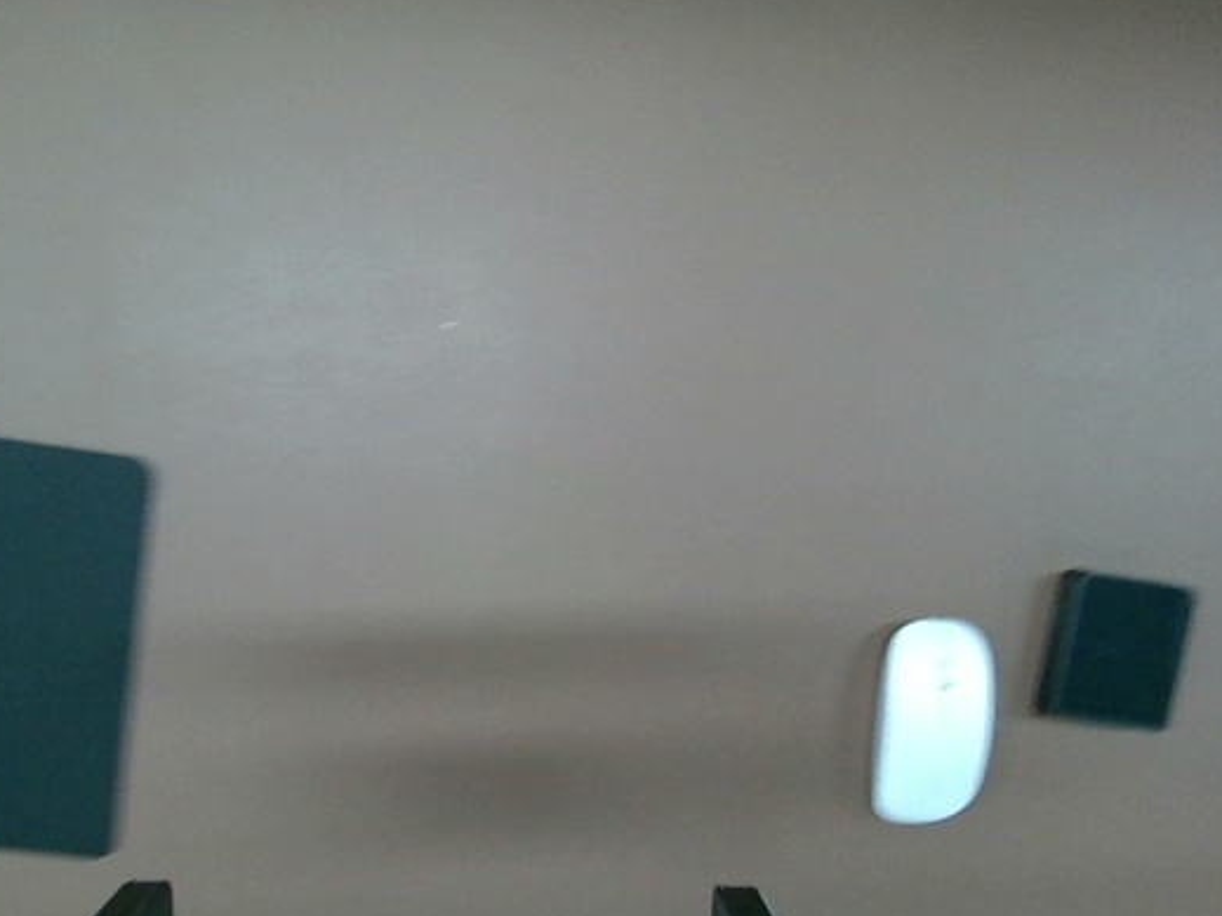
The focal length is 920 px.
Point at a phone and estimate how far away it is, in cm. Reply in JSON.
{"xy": [1119, 653], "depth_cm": 50.5}
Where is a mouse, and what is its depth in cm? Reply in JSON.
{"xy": [935, 719], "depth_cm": 48.7}
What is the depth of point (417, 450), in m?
0.460
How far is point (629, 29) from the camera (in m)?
0.447
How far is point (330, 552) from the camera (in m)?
0.461
